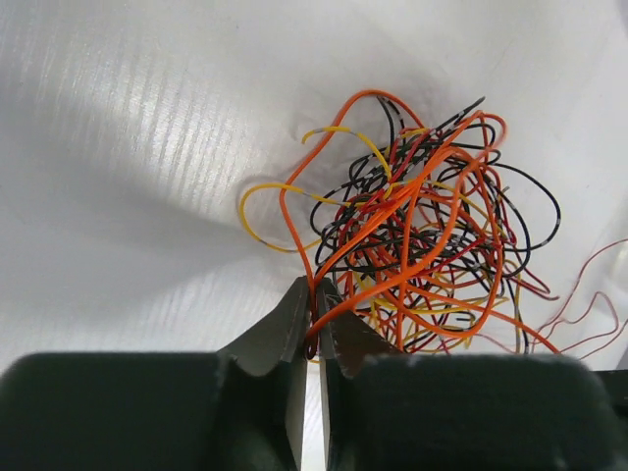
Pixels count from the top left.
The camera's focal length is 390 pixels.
(1) distance from camera to point (216, 457) (m)? Return JSON.
Solution: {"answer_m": 0.035}
(2) Not the pixel distance, the real one: how far is point (603, 50) from point (96, 198) (m)? Return JSON.
Solution: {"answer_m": 0.330}
(3) Quick one: depth of point (302, 76) (m)? Return JSON.
Solution: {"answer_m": 0.146}
(4) Okay, point (603, 50) versus point (56, 405): which one's closer to the camera? Return JSON.
Solution: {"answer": "point (56, 405)"}
